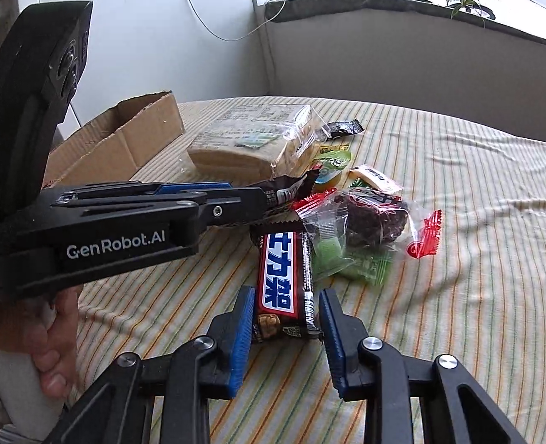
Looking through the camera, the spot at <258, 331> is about 11.0 centimetres away.
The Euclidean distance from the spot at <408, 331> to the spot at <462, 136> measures 24.5 centimetres.
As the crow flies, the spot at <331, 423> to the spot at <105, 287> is 17.1 centimetres.
